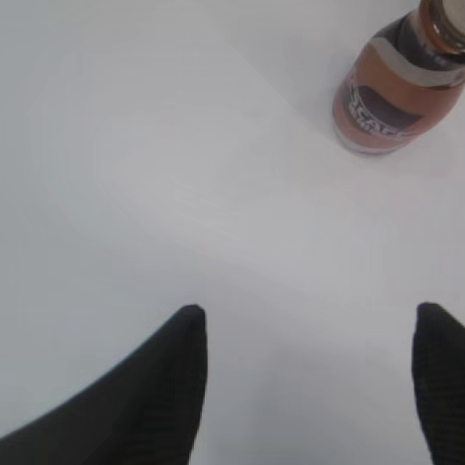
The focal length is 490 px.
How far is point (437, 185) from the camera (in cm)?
32.7
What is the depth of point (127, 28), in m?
0.31
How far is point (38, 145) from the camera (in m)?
0.29
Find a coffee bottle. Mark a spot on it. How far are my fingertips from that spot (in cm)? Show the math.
Where the fingertips would meet: at (311, 340), depth ≈ 12.0 cm
Coffee bottle: at (411, 79), depth ≈ 21.9 cm
Forward = object depth − fingertip depth = 21.9 − 12.0 = 9.9 cm
Right of the fingertips ≈ 4.7 cm
Down from the fingertips ≈ -9.1 cm
Distance = √(forward² + right² + down²) = √(9.9² + 4.7² + (-9.1)²) = 14.2 cm
